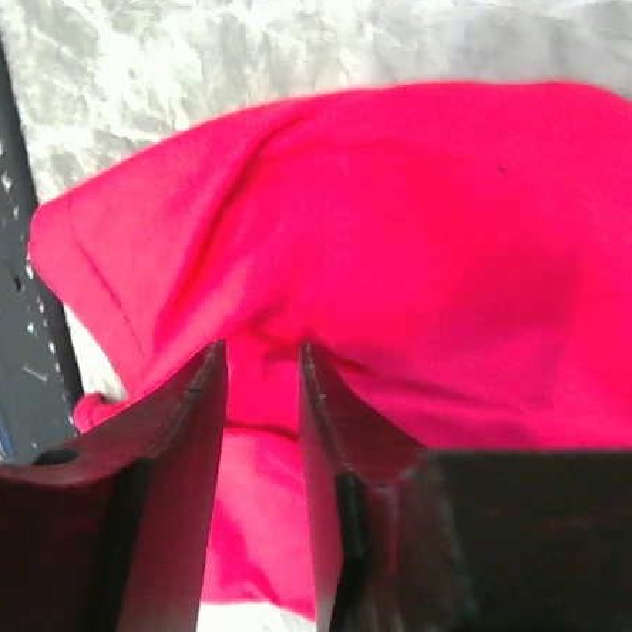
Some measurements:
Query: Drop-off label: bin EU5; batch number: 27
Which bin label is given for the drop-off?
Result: EU5
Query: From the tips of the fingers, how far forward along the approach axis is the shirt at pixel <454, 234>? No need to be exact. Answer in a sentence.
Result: I'd say 13 mm.
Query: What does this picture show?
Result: A dark two-fingered gripper is over a bright pinkish-red piece of cloth, possibly a garment, lying on a pale, mottled surface with a dark strip at the left edge.
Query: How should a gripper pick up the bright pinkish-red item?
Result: Pinch a fold and lift gently
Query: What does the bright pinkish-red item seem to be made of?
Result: Soft fabric
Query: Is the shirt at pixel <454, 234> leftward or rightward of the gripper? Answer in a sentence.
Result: That's right.
